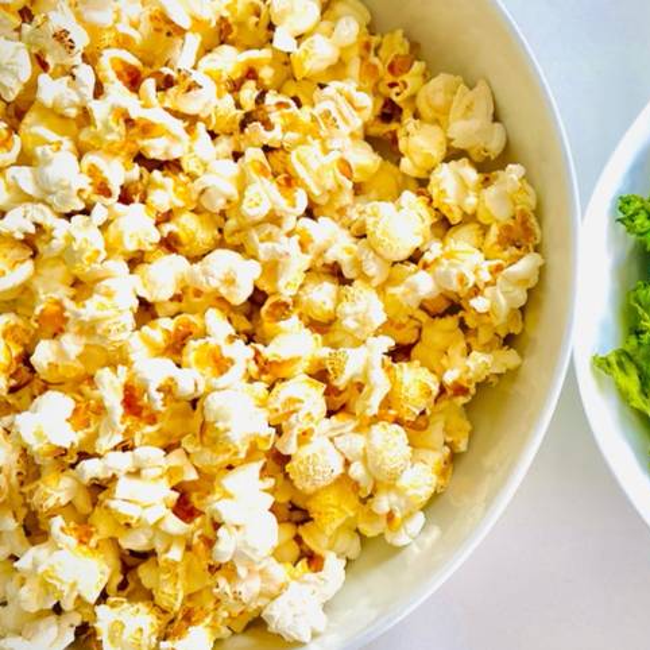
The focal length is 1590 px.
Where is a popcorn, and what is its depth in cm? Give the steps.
Position in the image: (244, 517)
Endpoints: (243, 564), (246, 464)
Size in the image = sqrt((246 - 243)**2 + (564 - 464)**2) = 100 px
True size ~ 3.2 cm
Distance from the camera = focal length * true size / size in the image = 1590 * 3.2 / 100 = 50.9 cm
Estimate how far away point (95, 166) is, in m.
0.51
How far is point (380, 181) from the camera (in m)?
0.55
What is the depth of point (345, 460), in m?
0.52
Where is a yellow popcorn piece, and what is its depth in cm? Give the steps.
Position in the image: (61, 569)
Endpoints: (20, 606), (92, 534)
Size in the image = sqrt((92 - 20)**2 + (606 - 534)**2) = 102 px
True size ~ 3.2 cm
Distance from the camera = focal length * true size / size in the image = 1590 * 3.2 / 102 = 49.9 cm
